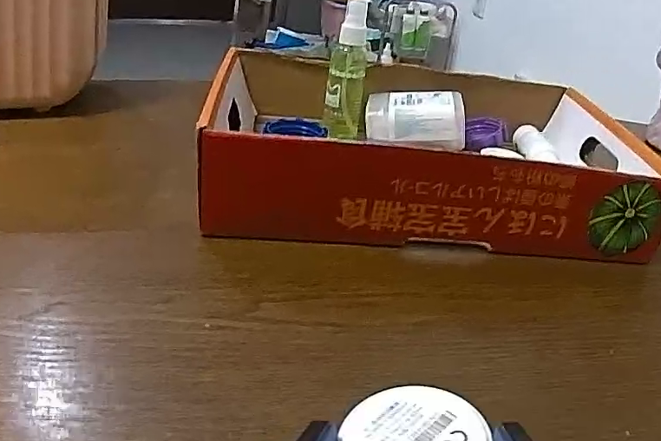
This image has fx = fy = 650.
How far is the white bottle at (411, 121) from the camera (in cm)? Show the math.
True size ≈ 8.4 cm
Edge pixels: (365, 121), (465, 121)
Size in the image = 465 - 365 = 100 px
Depth = focal length · true size / size in the image = 650 · 8.4 / 100 = 54.6 cm
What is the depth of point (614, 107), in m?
1.278
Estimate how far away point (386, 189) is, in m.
0.397
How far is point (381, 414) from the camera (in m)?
0.143
